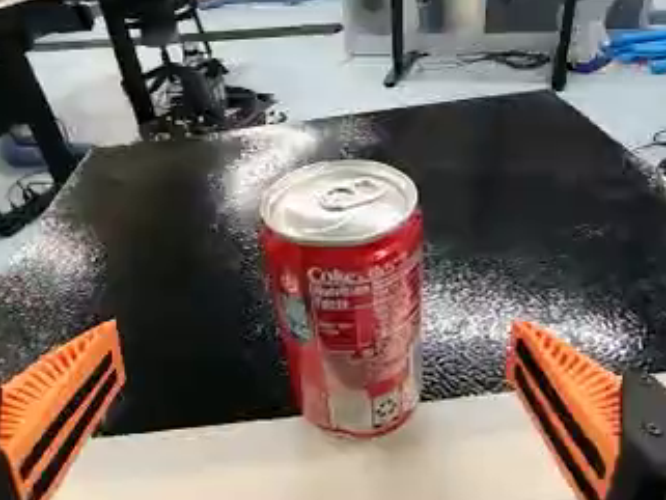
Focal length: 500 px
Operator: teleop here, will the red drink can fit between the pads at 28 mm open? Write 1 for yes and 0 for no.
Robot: 0
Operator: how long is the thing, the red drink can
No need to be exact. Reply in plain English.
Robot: It's about 112 mm long.
